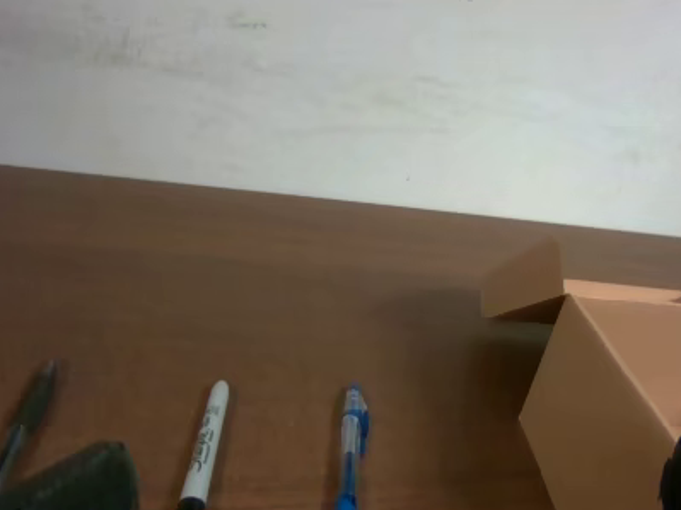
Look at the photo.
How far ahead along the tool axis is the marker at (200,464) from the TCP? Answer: around 13.8 cm
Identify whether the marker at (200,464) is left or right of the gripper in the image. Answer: left
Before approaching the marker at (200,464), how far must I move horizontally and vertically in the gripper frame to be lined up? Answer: left 10.4 cm, down 14.1 cm
